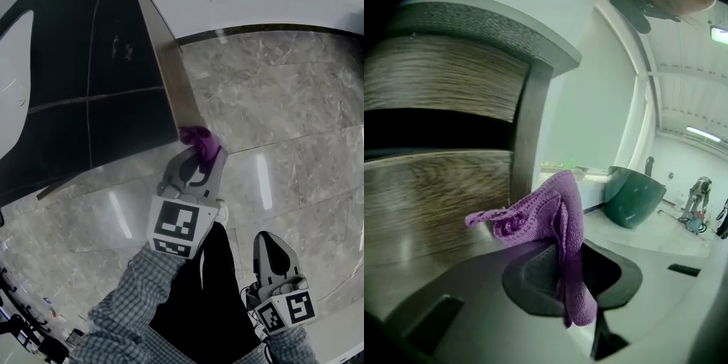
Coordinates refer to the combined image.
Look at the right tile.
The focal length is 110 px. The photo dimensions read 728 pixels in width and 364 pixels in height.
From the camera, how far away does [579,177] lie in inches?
40.48

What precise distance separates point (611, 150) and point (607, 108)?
0.66 metres

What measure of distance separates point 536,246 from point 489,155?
0.251 feet

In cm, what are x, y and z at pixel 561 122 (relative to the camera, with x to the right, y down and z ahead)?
(11.2, -48.7, 80.8)

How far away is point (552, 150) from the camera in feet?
2.88

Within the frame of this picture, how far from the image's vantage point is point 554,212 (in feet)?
0.31

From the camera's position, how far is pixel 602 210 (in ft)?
4.64

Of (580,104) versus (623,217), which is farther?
(623,217)

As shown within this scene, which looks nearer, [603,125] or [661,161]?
[603,125]

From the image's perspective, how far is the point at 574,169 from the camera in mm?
1099

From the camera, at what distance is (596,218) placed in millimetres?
1189

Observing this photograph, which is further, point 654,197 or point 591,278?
point 654,197

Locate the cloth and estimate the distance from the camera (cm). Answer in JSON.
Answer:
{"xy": [548, 213], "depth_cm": 9.6}

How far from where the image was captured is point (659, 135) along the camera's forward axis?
8.091 ft

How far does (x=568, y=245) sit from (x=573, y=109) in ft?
3.34

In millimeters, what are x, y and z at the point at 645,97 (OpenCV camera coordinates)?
(2305, -2124, 1512)

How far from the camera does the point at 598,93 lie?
0.87m

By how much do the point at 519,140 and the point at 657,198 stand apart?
4.212 feet
